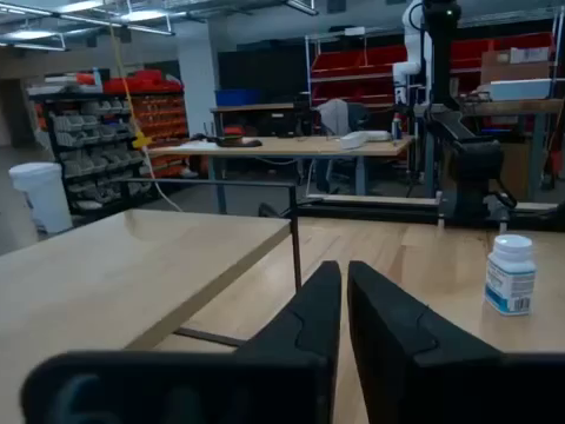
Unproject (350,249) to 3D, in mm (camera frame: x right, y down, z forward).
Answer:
(116, 63, 641)

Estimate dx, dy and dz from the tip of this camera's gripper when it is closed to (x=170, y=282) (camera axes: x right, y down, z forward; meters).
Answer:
(-0.090, 0.025, 0.140)

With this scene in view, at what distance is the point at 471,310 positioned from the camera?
16.97 inches

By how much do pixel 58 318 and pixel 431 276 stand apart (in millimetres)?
451

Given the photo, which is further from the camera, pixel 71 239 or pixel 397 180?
pixel 397 180

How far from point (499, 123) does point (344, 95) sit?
2.405 m

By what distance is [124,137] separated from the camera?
408.5cm

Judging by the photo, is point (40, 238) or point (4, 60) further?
point (4, 60)

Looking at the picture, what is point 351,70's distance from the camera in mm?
4468

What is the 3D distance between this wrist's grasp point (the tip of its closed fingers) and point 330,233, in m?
0.615

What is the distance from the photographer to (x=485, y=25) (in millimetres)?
4166

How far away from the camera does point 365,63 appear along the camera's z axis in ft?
14.551

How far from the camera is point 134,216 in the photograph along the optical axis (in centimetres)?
40.1

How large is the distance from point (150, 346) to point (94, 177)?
13.610 ft

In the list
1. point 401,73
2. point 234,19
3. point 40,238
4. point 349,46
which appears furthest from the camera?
point 234,19

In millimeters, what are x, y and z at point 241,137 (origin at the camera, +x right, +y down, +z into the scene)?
(-285, -536, 2779)

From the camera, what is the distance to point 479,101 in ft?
6.939

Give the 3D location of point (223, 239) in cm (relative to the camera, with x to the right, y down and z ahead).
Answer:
(-4.7, 2.2, 31.3)

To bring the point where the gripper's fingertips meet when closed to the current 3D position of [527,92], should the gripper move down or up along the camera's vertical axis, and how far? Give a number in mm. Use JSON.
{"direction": "up", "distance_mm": 698}

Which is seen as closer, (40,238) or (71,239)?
(71,239)

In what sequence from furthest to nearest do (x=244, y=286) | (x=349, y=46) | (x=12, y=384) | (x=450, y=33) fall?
(x=349, y=46), (x=450, y=33), (x=244, y=286), (x=12, y=384)

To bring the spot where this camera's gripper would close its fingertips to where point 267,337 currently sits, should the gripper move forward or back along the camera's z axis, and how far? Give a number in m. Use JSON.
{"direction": "back", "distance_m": 0.044}

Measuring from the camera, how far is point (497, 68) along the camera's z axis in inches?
103.51

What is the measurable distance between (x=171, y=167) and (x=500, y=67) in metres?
3.700

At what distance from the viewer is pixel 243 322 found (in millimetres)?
457

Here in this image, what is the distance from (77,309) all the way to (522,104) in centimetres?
238.6

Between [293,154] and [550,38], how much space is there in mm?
3538
